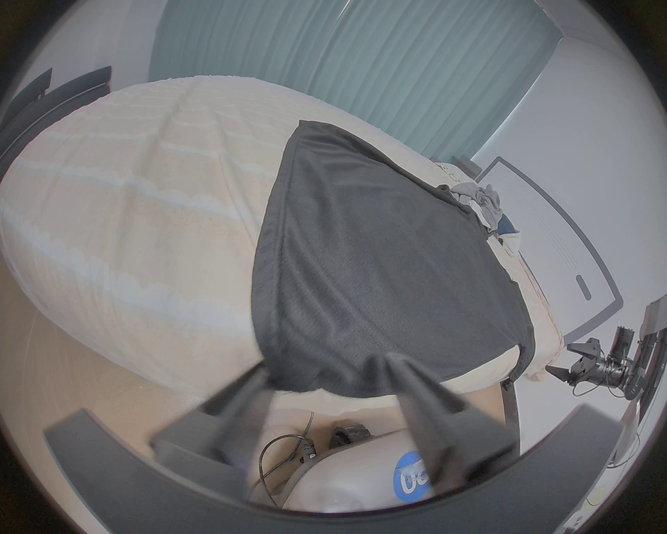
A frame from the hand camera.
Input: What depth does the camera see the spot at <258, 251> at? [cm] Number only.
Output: 10.6
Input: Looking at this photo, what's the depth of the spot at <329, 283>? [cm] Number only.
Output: 11.5
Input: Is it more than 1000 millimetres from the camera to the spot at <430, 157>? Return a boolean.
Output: True
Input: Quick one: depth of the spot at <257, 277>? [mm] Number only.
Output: 97
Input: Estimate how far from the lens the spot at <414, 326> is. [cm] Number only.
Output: 13.1
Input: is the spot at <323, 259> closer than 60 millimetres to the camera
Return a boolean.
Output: False
